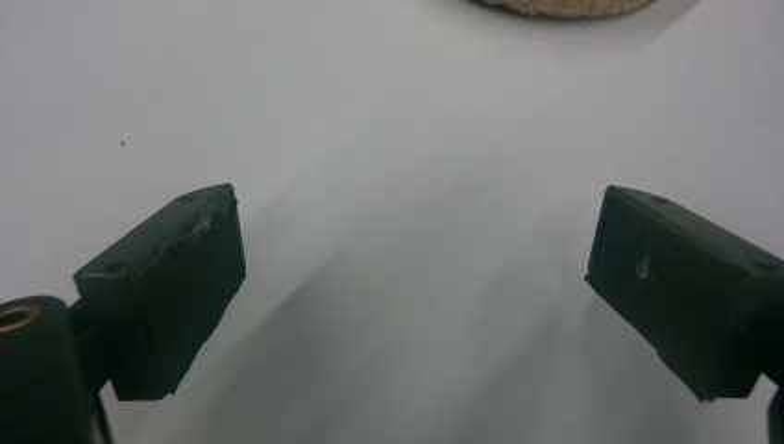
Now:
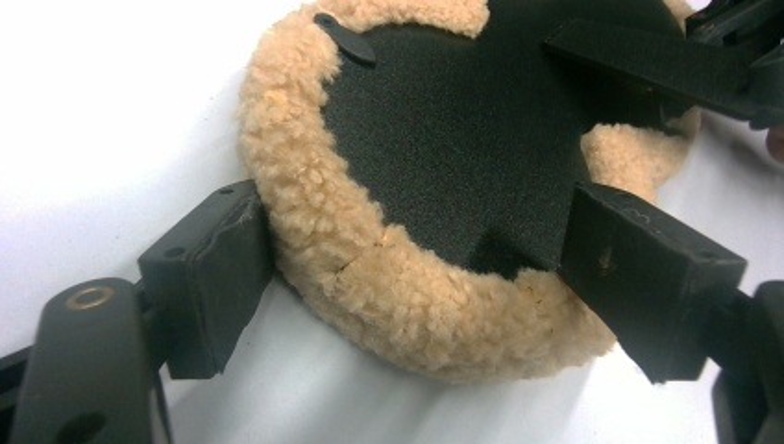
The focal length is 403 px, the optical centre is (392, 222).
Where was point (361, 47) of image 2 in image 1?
out of view
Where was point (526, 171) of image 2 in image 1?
out of view
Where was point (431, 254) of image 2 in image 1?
out of view
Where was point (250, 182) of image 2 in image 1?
moved
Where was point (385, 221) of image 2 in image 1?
out of view
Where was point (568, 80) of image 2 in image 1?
out of view
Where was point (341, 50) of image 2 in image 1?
out of view
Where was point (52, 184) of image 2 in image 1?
out of view
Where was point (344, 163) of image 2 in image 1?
out of view
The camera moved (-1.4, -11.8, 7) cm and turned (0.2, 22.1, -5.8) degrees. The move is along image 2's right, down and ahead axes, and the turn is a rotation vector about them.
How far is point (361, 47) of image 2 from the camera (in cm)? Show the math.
Match in image 1: out of view, so can't triangulate
Depth by eye ≈ 12.0 cm
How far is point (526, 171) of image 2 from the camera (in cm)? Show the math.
Match in image 1: out of view, so can't triangulate
Depth by eye ≈ 12.4 cm
